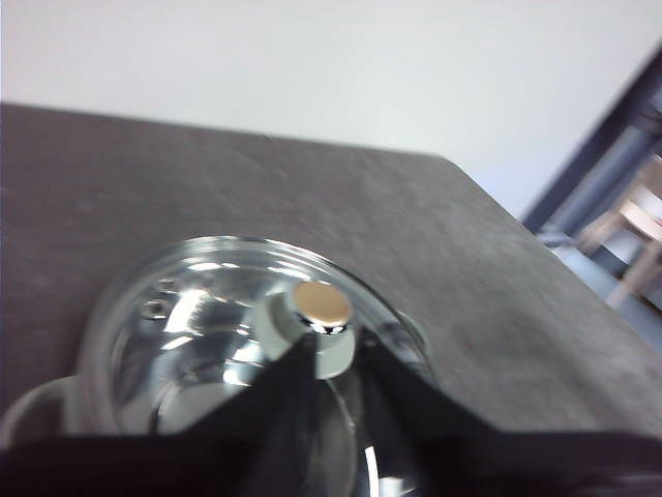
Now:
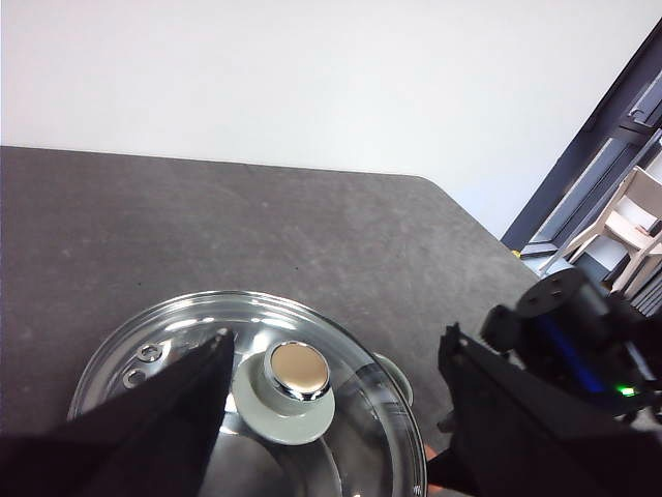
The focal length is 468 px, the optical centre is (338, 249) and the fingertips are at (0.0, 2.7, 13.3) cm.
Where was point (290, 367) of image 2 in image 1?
[313, 303]
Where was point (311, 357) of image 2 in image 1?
[335, 296]
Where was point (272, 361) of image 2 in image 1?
[295, 297]
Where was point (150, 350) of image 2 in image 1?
[167, 288]
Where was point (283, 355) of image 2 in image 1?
[306, 292]
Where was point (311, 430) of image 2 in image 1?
[329, 367]
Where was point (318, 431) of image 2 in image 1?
[336, 369]
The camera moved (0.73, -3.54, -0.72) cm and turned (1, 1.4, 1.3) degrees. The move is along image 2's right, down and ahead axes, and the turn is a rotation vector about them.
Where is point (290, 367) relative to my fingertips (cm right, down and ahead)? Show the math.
Same point in image 1: (313, 303)
Lens distortion: small
Without the rotation = (313, 303) rotated by (-1, -1.4, -1.3) degrees = (303, 312)
Shift in y = 312 − 367 = -55 px
Pixels from centre = 312 − 249 = 63 px
Depth = (focal length × move down − pixels from centre × move ahead) / shift = (468 × (-3.54) − 63 × (-0.72)) / (-55) = (-1656.72 − (-45.36)) / (-55) = -1611.36 / (-55) = 29.3 cm
Right of the camera = (x − centre x) × depth / focal length = (290 − 338) × 29.3 / 468 = -3.0 cm
Down from the camera = (y − centre y) × depth / focal length = (367 − 249) × 29.3 / 468 = 7.4 cm
From the fingertips = (right, down, depth) − fingertips = (-3.0, 7.4, 29.3) − (0.0, 2.7, 13.3) = (-3.0, 4.7, 16.0) cm
Between the fingers? no
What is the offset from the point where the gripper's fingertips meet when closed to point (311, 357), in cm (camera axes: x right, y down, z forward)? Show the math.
Same point in image 1: (335, 296)
Lens distortion: small
Without the rotation = (335, 296) rotated by (-1, -1.4, -1.3) degrees = (325, 304)
Shift in y = 304 − 357 = -53 px
Pixels from centre = 304 − 249 = 55 px
Depth = (focal length × move down − pixels from centre × move ahead) / shift = (468 × (-3.54) − 55 × (-0.72)) / (-53) = (-1656.72 − (-39.6)) / (-53) = -1617.12 / (-53) = 30.5 cm
Right of the camera = (x − centre x) × depth / focal length = (311 − 338) × 30.5 / 468 = -1.8 cm
Down from the camera = (y − centre y) × depth / focal length = (357 − 249) × 30.5 / 468 = 7.0 cm
From the fingertips = (right, down, depth) − fingertips = (-1.8, 7.0, 30.5) − (0.0, 2.7, 13.3) = (-1.8, 4.3, 17.2) cm
Between the fingers? no
